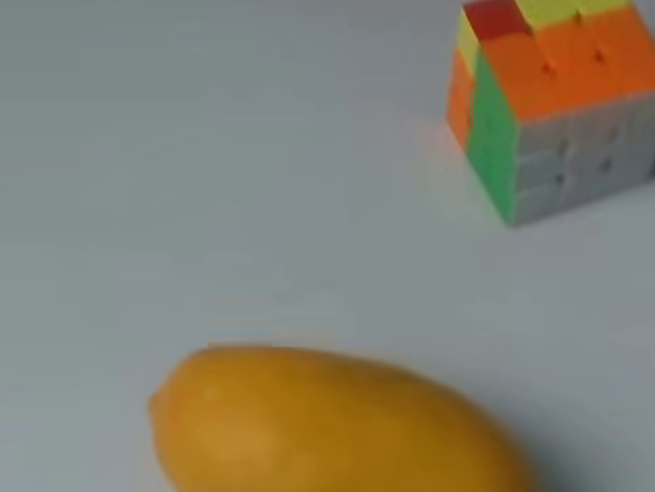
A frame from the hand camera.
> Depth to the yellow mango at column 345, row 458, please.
Approx. 13.3 in.
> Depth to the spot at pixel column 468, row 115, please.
Approx. 17.6 in.
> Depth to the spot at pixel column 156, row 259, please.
Approx. 17.1 in.
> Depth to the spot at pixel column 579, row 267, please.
Approx. 17.2 in.
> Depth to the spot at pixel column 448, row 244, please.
Approx. 17.3 in.
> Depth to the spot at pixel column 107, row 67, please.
Approx. 19.2 in.
